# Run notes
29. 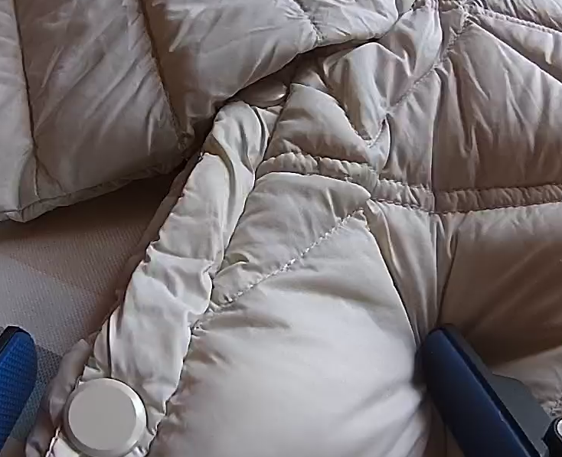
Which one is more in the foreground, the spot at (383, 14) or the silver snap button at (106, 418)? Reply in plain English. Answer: It looks like the silver snap button at (106, 418) is nearer.
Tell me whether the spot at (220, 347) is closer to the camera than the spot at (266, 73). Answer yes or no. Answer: Yes
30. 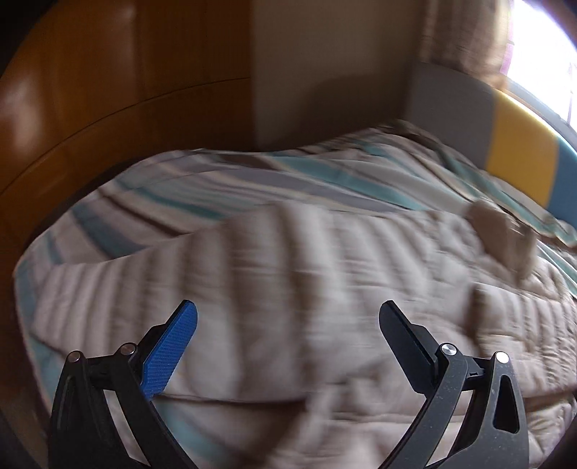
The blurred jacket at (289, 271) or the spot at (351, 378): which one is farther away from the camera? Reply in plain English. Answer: The more distant is the blurred jacket at (289, 271).
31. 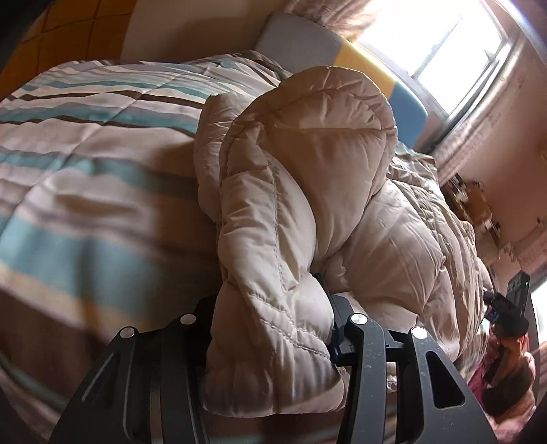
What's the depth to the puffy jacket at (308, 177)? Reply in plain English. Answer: Close to 10.7 centimeters.
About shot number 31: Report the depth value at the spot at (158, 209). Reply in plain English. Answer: Approximately 14.4 centimeters.
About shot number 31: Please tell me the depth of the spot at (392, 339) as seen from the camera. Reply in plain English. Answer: Around 6.6 centimeters.
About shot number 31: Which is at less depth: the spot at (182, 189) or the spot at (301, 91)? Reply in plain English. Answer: Should be the spot at (301, 91).
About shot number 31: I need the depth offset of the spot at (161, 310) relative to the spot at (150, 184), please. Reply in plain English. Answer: Something like -4.7 centimeters.
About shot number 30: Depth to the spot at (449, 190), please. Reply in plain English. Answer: Maybe 44.1 centimeters.
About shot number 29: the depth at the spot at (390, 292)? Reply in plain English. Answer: Roughly 10.9 centimeters from the viewpoint.
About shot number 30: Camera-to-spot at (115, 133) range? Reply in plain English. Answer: Maybe 60.9 centimeters.
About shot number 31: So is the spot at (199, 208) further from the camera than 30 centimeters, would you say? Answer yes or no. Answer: No
